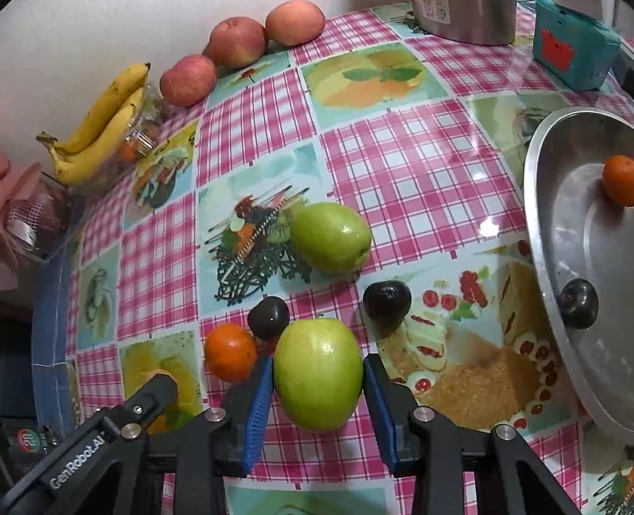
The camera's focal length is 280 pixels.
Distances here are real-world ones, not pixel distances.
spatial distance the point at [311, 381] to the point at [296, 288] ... 96 mm
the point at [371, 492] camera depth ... 123 mm
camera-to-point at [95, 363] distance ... 239 mm
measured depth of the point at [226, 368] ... 151 mm
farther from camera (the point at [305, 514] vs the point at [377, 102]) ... the point at [377, 102]
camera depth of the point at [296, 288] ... 183 mm
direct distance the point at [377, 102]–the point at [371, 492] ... 286 mm
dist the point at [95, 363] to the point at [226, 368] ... 233 mm
